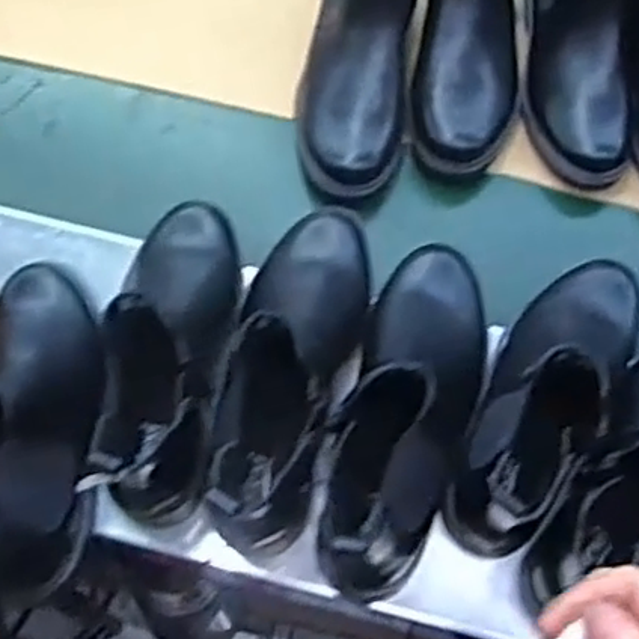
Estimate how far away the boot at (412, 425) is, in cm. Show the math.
Endpoints: (457, 251), (344, 598)
Actual size ≈ 25.2 cm
Size in pixels = √((457 − 344)² + (598 − 251)²) = 365 px
Focal length ≈ 950 px
Depth = focal length × actual size ÷ size in pixels = 950 × 25.2 ÷ 365 = 65.6 cm
